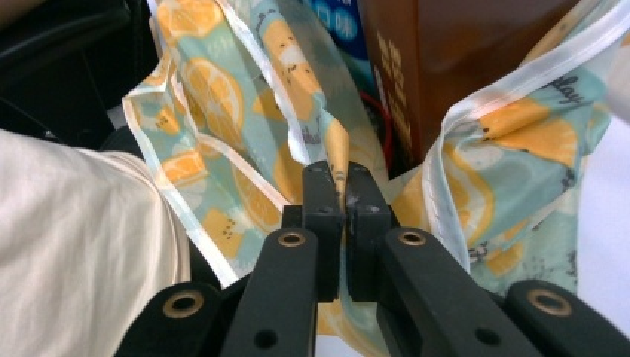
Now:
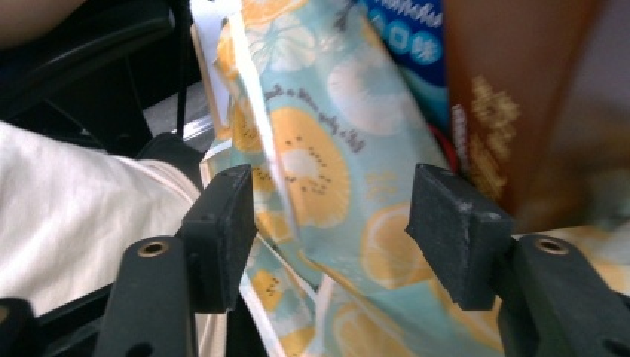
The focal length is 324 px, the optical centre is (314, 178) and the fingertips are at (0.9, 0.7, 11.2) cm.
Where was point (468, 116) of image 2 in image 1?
[382, 75]
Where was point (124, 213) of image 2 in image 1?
[82, 197]
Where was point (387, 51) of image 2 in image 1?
[327, 32]
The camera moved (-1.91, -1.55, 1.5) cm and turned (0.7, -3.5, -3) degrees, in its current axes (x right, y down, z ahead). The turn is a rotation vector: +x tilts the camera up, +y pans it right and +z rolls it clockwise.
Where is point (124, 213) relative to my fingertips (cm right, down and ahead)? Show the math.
Same point in image 1: (82, 197)
Lens distortion: small
Without the rotation = (82, 197) rotated by (-0.7, 3.5, 3) degrees = (110, 189)
Parallax in y = 189 − 213 = -24 px
Pixels from centre = 189 − 178 = 11 px
Depth = (focal length × move down − pixels from centre × move ahead) ÷ parallax = (324 × (-1.55) − 11 × 1.5) ÷ (-24) = (-502.2 − 16.5) ÷ (-24) = -518.7 ÷ (-24) = 21.6 cm
Right of the camera = (x − centre x) × depth ÷ focal length = (124 − 314) × 21.6 ÷ 324 = -12.7 cm
Down from the camera = (y − centre y) × depth ÷ focal length = (213 − 178) × 21.6 ÷ 324 = 2.3 cm
Offset = (right, down, depth) − fingertips = (-12.7, 2.3, 21.6) − (0.9, 0.7, 11.2) = (-13.6, 1.6, 10.4) cm
Between the fingers? no
